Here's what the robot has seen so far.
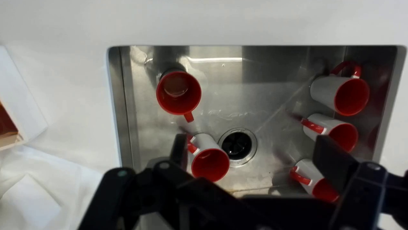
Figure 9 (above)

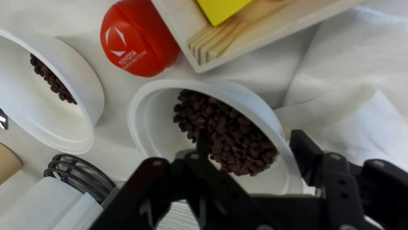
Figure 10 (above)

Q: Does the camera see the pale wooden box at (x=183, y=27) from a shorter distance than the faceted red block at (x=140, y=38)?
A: yes
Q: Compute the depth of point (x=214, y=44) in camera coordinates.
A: approximately 131mm
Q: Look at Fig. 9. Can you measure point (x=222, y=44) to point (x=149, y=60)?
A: approximately 121mm
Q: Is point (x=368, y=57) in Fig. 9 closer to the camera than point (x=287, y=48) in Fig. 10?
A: no
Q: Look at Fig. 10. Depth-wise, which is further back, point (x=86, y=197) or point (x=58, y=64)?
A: point (x=86, y=197)
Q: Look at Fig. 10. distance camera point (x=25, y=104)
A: approximately 295mm
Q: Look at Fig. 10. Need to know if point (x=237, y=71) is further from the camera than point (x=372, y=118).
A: yes
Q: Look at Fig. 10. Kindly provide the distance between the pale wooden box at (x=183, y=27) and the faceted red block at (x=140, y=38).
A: approximately 42mm
